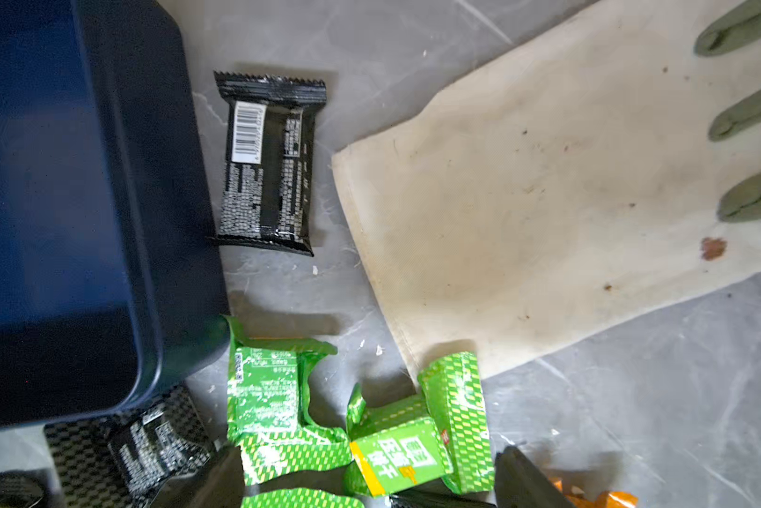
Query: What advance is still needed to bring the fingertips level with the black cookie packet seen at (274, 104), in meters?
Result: 0.116
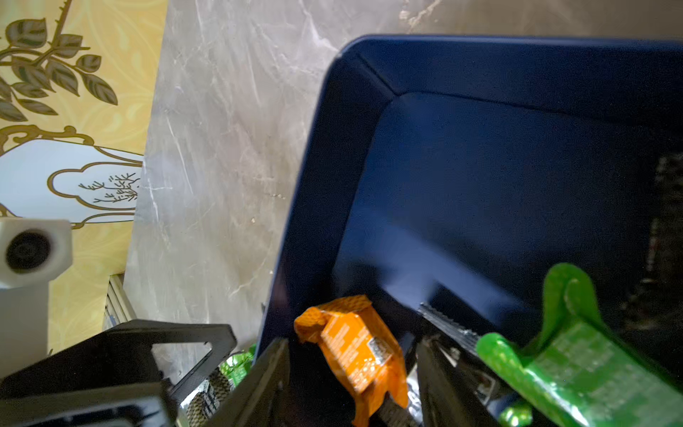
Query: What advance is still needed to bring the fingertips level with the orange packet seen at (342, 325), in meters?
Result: 0.041
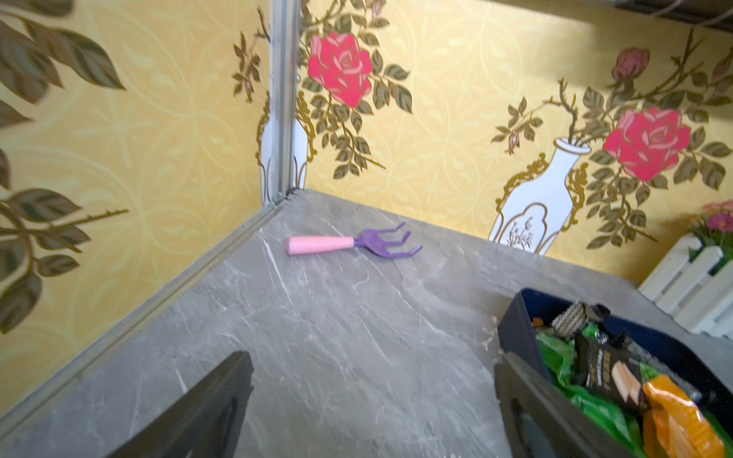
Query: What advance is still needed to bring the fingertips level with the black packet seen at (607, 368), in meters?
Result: 0.088
